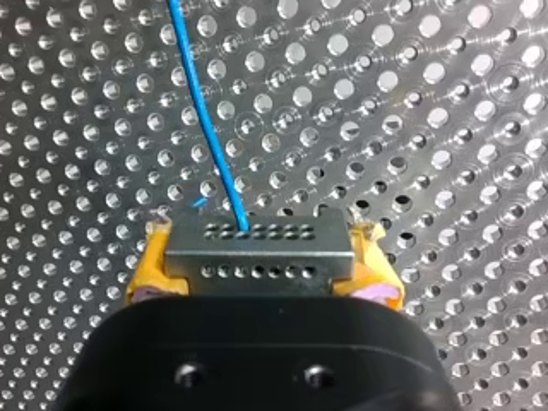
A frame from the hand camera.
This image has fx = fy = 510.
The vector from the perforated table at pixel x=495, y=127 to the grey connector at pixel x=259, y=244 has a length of seven inches.
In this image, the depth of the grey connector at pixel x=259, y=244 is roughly four inches.
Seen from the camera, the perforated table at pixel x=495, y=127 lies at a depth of nine inches.
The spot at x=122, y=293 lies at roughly thirteen inches from the camera.
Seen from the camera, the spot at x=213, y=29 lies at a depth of ten inches.
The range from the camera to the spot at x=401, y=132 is ten inches.
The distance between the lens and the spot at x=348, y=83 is ten inches.
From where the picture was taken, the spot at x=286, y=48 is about ten inches away.
